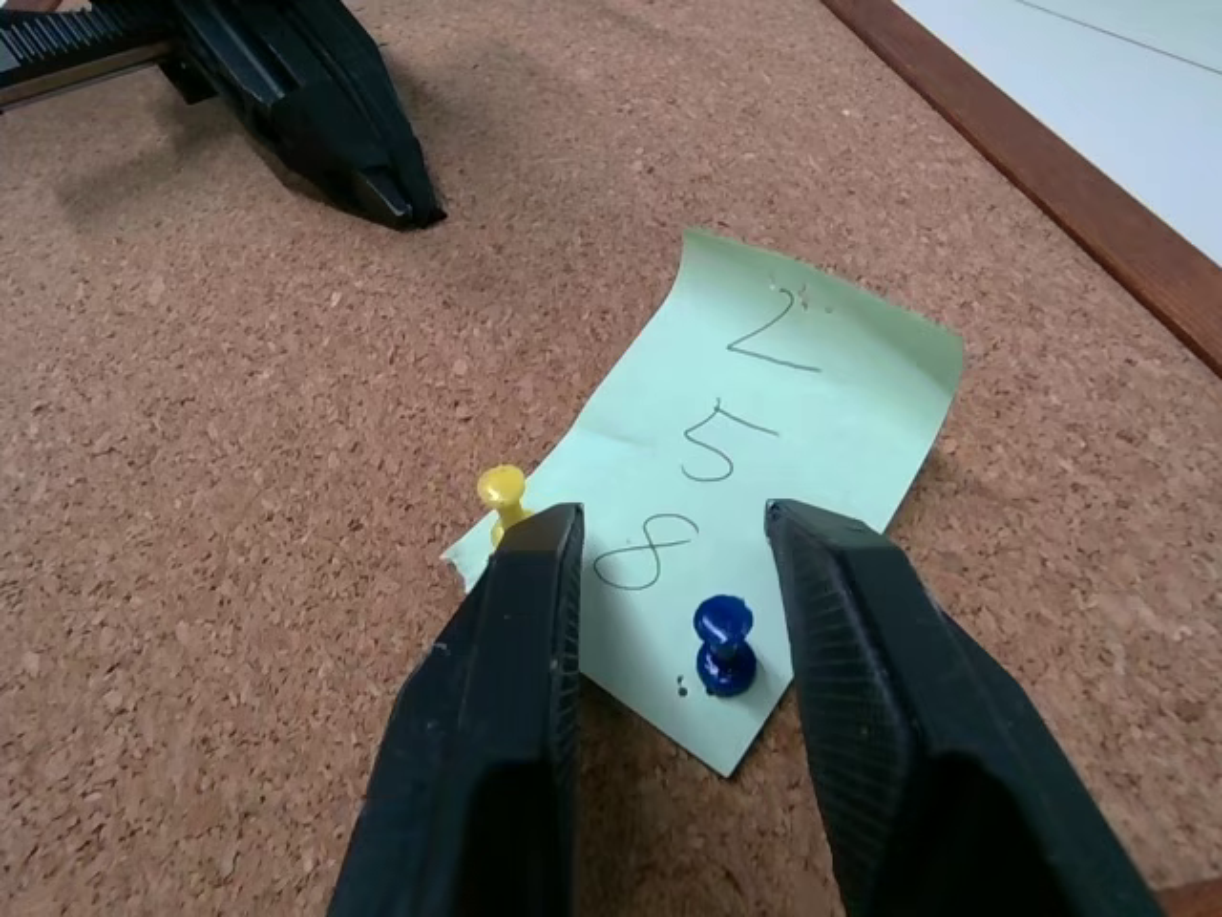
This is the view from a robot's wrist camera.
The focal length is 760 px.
Moving leftward in the image from the blue pushpin at (x=724, y=640), is the gripper heading toward or away from the yellow pushpin at (x=501, y=493)? toward
In a NumPy image array indexed as img[row, col] with row 0 at the top, is the row index of the blue pushpin at (x=724, y=640) larger than that of the green note? yes
In 'from the camera, the yellow pushpin at (x=501, y=493) is on the ___ of the green note', which option is incorrect, left or right? right
